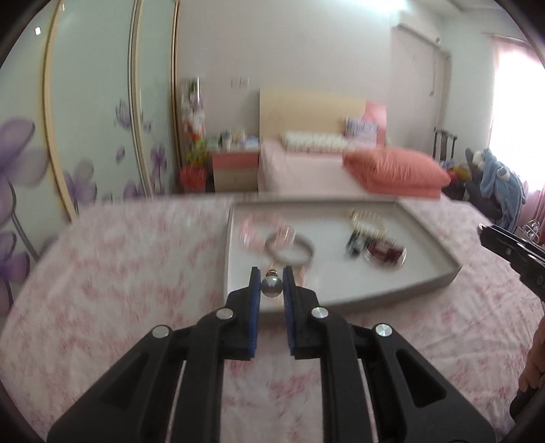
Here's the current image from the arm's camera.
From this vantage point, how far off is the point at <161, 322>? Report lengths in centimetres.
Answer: 18.2 centimetres
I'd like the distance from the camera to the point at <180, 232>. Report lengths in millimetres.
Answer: 317 millimetres
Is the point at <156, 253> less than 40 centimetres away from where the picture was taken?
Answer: yes
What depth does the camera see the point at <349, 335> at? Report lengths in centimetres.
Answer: 6.2 centimetres
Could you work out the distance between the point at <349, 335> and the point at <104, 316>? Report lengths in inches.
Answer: 10.2 inches
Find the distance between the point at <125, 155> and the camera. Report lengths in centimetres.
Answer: 105.8 centimetres
